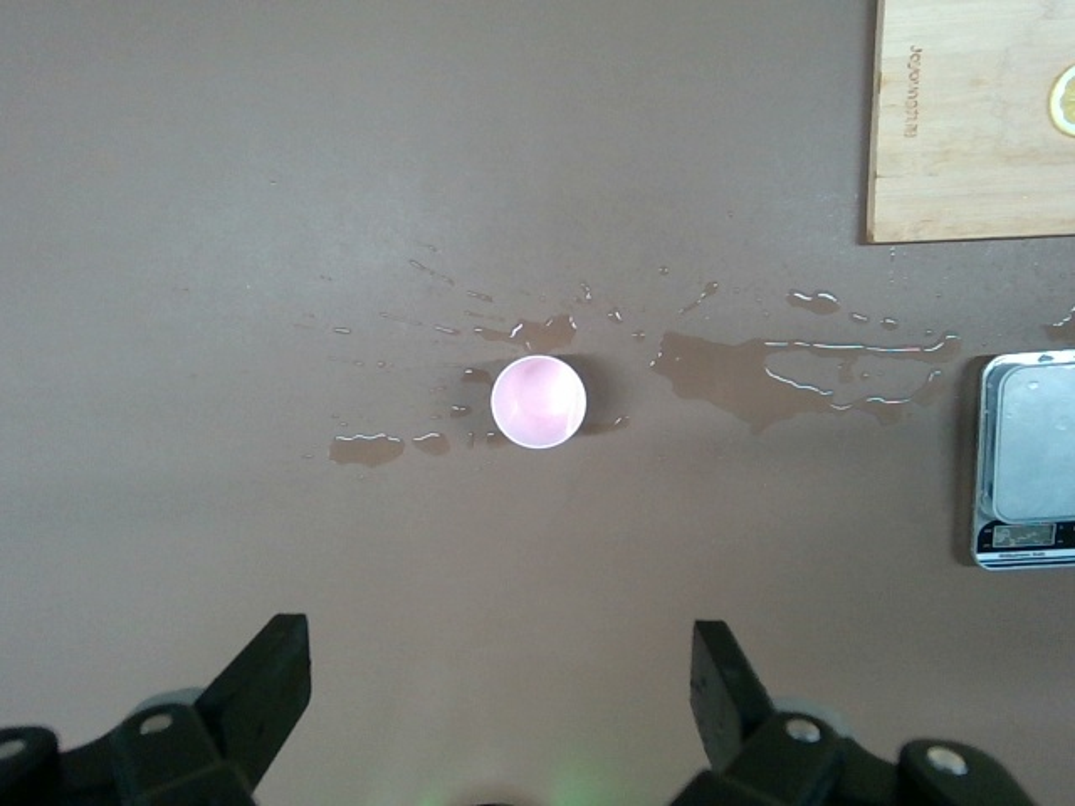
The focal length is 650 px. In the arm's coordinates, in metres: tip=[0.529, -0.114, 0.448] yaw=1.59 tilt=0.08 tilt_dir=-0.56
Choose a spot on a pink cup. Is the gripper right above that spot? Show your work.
Pink cup: pixel (540, 405)
Spot straight below the gripper: (552, 410)
Error right in the picture ~ -0.010 m
Error up in the picture ~ 0.004 m
Picture right, in the arm's axes = (cos(yaw), sin(yaw)) = (cos(1.59), sin(1.59)) = (-0.019, 1.000)
Picture up, in the arm's axes = (-sin(yaw), cos(yaw)) = (-1.000, -0.019)
Move = error right * picture right + error up * picture up = -0.010 * (-0.019, 1.000) + 0.004 * (-1.000, -0.019) = (-0.004, -0.010) m
Goal = tip + move = (0.529, -0.114) + (-0.004, -0.010) = (0.525, -0.124) m
Distance to move = sqrt((-0.004)**2 + (-0.010)**2) = 0.011 m
Lined up (within 0.02 m)? 0.011 < 0.02, so yes
